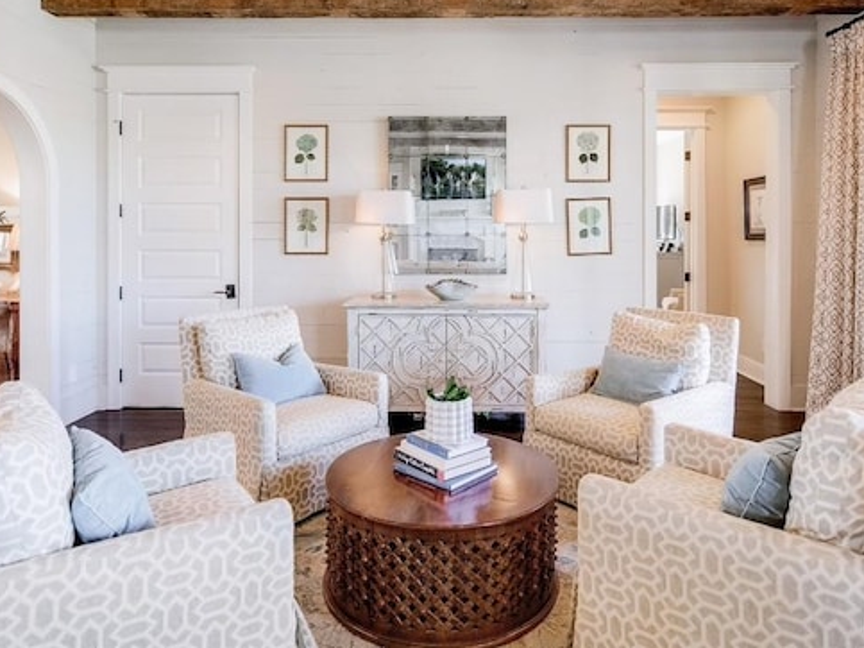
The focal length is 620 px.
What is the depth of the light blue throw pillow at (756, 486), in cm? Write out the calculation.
Edges: (797, 431), (779, 528)
True size ≈ 24.3 cm
Size in the image = √((797 - 779)² + (528 - 431)²) = 99 px
Distance = focal length · true size / size in the image = 620 · 24.3 / 99 = 152.2 cm
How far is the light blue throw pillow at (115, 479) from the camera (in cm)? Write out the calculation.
Edges: (86, 428), (86, 543)
True size ≈ 27.5 cm
Size in the image = 543 - 428 = 115 px
Distance = focal length · true size / size in the image = 620 · 27.5 / 115 = 148.3 cm
